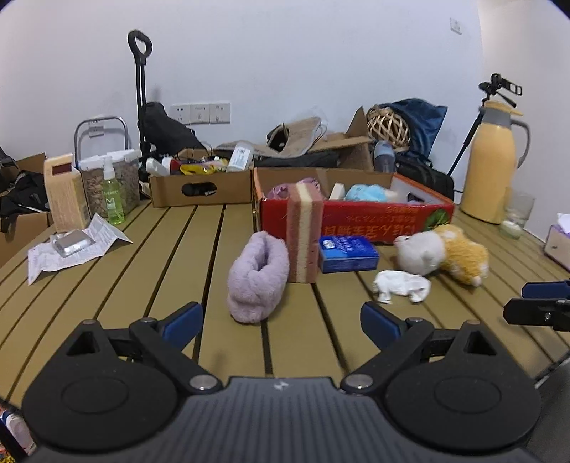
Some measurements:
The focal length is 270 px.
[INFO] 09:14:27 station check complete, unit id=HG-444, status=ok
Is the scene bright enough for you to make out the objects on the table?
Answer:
Yes, the scene is brightly lit and the objects on the table are easy to make out.
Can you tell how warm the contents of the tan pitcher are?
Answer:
No, I can't tell the temperature of anything inside the pitcher from a photo.
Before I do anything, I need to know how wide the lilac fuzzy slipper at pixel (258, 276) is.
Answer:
0.050 metres wide.
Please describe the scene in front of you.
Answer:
I see a cluttered table against a pale wall, with a large red open container near the back holding various items. Soft fuzzy objects, boxes, crumpled white material and a tan pitcher are spread around it. Two dark gripper fingers reach in from the bottom of the view.
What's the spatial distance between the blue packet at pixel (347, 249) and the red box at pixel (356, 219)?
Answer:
Around 0.065 metres.
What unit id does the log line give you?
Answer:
The log line gives the unit id as HG-444.
